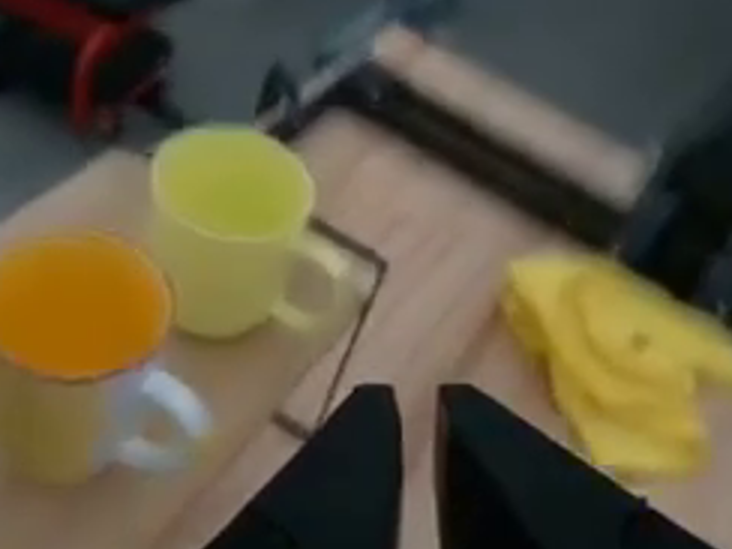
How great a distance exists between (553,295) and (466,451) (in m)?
0.74

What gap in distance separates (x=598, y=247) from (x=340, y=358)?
1.036ft

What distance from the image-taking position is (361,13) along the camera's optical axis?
9.232 feet

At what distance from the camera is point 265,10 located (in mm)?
2698

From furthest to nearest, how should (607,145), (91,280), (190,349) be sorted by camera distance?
(607,145) > (190,349) > (91,280)

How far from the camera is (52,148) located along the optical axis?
2046 millimetres

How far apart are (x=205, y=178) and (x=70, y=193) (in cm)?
10.2

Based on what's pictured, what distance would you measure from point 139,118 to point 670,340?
1667 mm

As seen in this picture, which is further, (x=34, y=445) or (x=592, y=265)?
(x=592, y=265)

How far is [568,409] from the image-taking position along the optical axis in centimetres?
77.1

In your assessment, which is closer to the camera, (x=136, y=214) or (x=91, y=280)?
(x=91, y=280)

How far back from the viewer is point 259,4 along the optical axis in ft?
8.90

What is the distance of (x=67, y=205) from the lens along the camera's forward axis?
1.860 ft

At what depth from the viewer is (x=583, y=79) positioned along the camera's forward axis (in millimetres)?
2816

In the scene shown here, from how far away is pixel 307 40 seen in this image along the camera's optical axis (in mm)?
2645

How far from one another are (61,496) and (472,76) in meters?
0.74

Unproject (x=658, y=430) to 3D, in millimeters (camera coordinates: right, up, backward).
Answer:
(230, -123, -773)

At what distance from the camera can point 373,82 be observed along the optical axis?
39.69 inches

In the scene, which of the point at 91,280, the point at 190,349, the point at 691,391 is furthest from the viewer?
the point at 691,391

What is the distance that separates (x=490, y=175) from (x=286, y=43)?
176.4 cm

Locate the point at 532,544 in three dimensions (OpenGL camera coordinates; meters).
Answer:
(0.012, -0.019, -0.070)

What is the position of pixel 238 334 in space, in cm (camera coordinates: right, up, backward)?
(-7.1, -3.3, -54.1)

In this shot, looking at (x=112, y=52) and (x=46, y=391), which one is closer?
(x=46, y=391)
